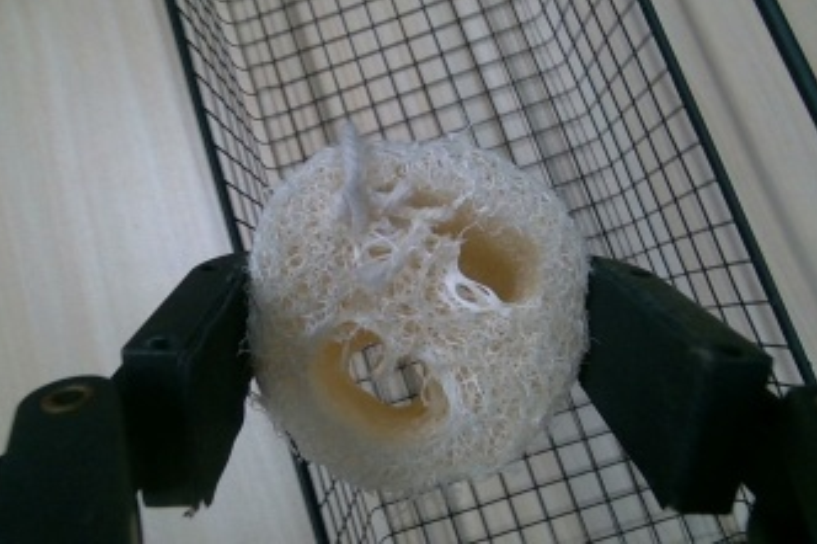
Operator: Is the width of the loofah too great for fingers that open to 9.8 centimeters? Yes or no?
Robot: No
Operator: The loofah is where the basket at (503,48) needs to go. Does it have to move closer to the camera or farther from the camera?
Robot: Closer
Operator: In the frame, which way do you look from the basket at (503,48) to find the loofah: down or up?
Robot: Down
